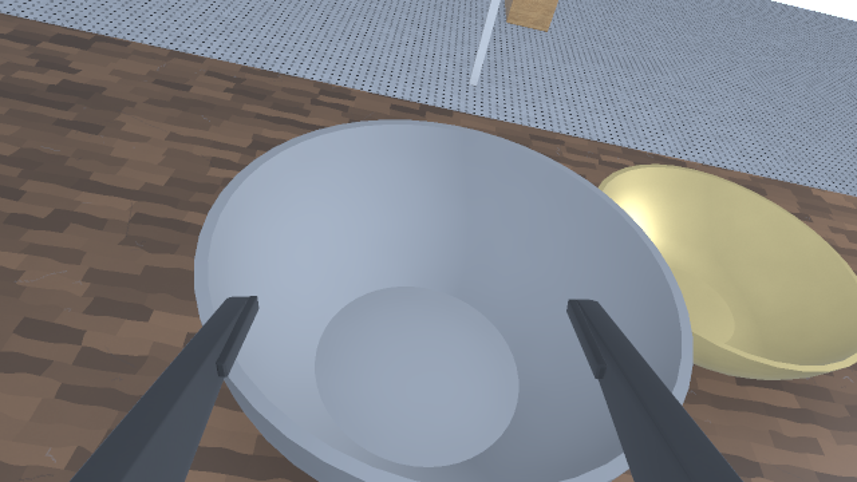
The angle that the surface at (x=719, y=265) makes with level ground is 38 degrees.
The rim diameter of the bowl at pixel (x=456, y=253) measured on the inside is 16.5 cm.
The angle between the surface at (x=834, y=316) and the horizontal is 63 degrees.
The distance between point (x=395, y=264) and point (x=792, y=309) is 22.1 cm.
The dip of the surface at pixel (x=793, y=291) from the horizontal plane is 54 degrees.
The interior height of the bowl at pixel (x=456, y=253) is 7.2 cm.
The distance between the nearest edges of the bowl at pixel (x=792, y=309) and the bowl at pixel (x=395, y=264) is 1.1 cm.
